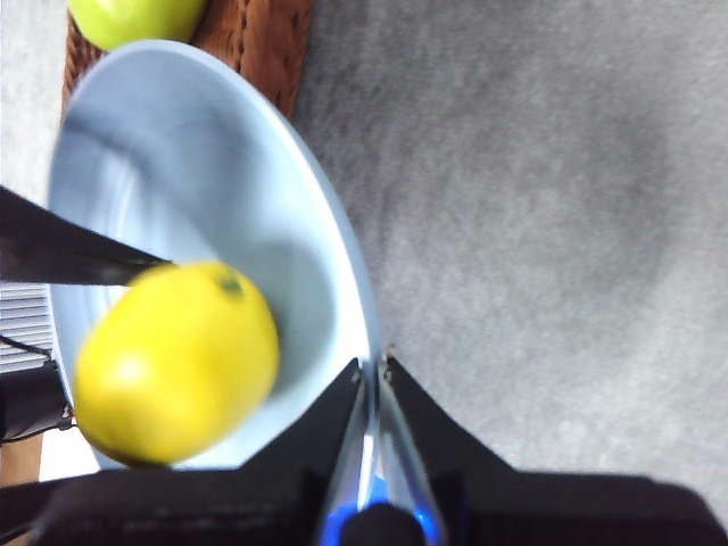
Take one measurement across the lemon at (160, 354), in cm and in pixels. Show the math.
Real size ≈ 5.7 cm
Opposite edges: (109, 312), (242, 420)
Size in pixels = sqrt((242 - 109)^2 + (420 - 312)^2) = 171 px
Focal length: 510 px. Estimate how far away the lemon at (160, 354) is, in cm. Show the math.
Depth = focal length * real size / size in pixels = 510 * 5.7 / 171 = 17.0 cm
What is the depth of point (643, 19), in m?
0.200
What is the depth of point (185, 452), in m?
0.163
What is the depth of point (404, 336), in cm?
27.6
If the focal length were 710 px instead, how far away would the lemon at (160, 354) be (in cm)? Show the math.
Depth = focal length * real size / size in pixels = 710 * 5.7 / 171 = 23.7 cm
